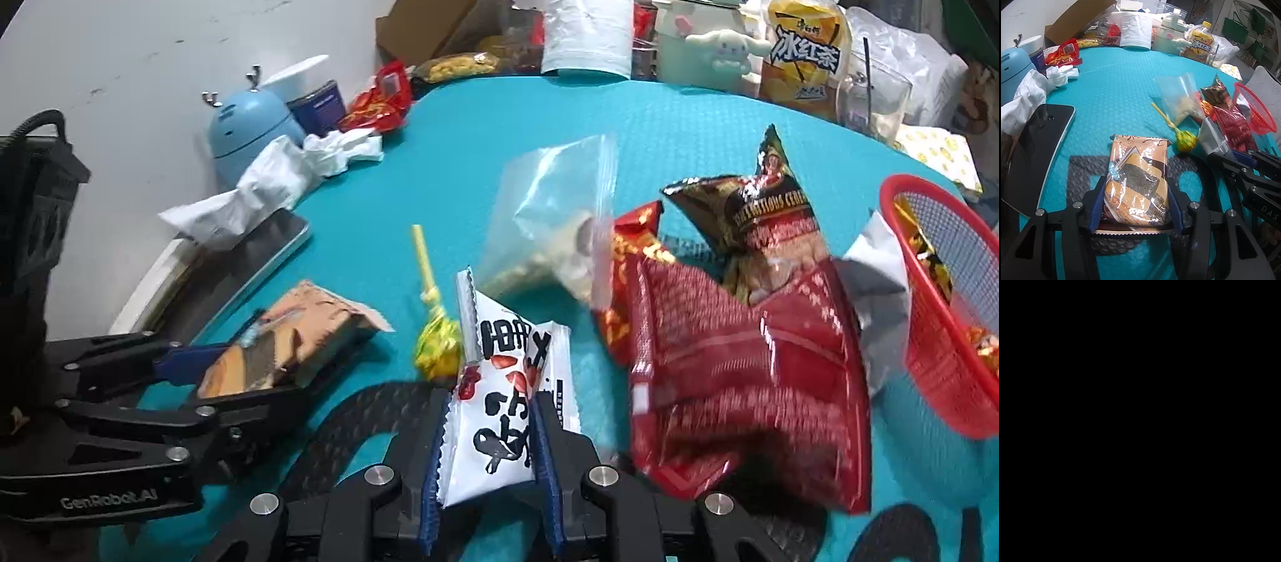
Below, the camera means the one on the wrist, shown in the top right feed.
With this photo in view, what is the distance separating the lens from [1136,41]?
297mm

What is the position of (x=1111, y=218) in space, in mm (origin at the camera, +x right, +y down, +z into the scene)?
(-22, 58, 85)

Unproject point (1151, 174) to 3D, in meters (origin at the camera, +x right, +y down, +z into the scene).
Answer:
(0.010, 0.030, 0.111)

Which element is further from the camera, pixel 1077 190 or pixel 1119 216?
pixel 1077 190

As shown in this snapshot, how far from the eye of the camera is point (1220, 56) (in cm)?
37.4

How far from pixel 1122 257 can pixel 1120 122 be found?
6.14 inches

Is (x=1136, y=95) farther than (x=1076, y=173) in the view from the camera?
Yes

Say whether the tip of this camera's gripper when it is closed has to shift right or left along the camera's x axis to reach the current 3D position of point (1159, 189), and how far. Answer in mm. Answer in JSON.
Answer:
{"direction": "right", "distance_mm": 22}

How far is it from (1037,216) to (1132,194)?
7.3 centimetres

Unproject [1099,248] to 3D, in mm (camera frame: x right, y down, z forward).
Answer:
(-36, 95, 83)

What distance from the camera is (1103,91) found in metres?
0.201

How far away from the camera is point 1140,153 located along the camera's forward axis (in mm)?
122

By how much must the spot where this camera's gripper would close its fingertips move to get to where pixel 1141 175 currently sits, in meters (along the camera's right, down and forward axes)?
(0.007, -0.011, -0.019)

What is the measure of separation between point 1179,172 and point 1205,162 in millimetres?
46

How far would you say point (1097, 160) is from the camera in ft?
0.444

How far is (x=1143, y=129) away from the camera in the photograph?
17.4 centimetres

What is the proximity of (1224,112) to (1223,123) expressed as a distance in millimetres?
19

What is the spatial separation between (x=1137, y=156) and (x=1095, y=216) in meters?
0.065

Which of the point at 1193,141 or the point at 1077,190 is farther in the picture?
the point at 1193,141

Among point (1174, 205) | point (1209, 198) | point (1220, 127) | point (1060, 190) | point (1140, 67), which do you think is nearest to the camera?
point (1174, 205)

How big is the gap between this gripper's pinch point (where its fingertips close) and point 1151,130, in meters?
0.072

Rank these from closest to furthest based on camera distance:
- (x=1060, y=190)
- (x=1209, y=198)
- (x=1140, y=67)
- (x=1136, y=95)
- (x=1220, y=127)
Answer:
(x=1060, y=190) → (x=1209, y=198) → (x=1220, y=127) → (x=1136, y=95) → (x=1140, y=67)

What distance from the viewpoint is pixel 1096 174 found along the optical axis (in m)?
0.126

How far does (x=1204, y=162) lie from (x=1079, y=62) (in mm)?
285

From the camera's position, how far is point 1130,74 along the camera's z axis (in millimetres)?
248

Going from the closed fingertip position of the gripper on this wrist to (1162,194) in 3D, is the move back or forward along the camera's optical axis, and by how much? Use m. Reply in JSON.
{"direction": "back", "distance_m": 0.026}

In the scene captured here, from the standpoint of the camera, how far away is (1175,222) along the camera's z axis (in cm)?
7.5
